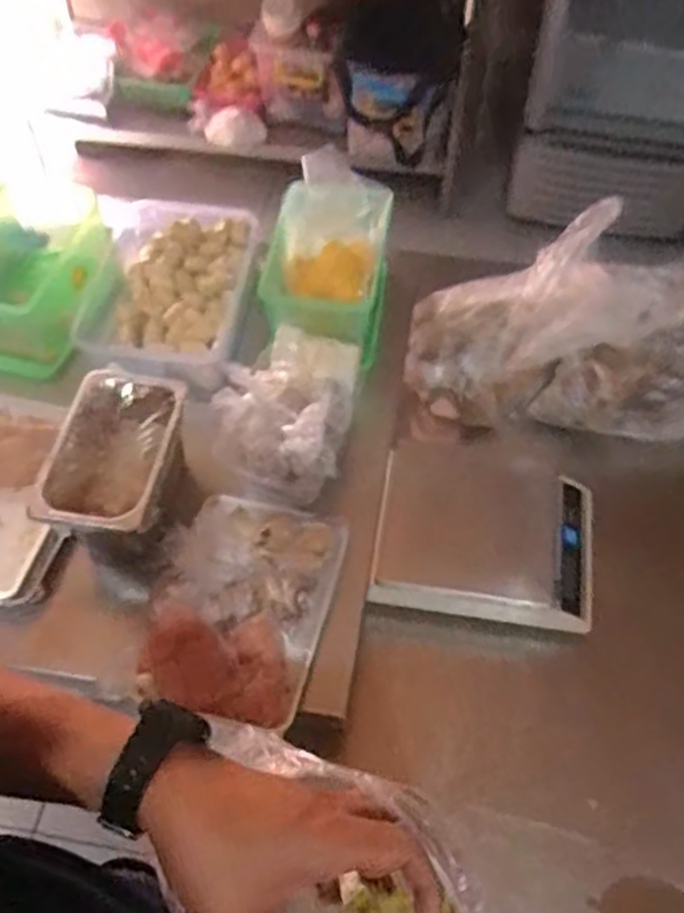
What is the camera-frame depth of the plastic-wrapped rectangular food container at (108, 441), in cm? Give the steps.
Edge pixels: (132, 373), (83, 533)
Actual size across the line of sight: about 16.0 cm
Size in pixels = sqrt((132 - 83)^2 + (533 - 373)^2) = 167 px
Focal length: about 760 px
Distance from the camera = focal length * actual size / size in pixels = 760 * 16.0 / 167 = 72.8 cm
